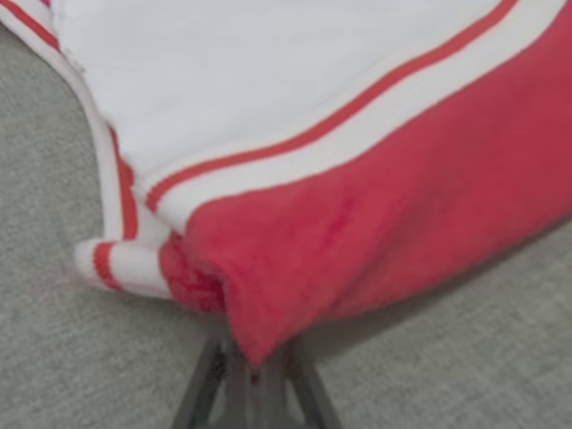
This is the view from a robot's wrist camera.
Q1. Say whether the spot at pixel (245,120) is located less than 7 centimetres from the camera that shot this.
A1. no

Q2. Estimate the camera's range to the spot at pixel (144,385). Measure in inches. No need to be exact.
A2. 4

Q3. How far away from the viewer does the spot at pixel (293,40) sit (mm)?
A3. 164

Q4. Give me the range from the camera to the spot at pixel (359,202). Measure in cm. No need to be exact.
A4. 11

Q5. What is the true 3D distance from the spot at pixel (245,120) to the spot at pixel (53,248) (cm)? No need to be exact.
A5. 5

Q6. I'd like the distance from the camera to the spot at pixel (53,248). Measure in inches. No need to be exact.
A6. 5

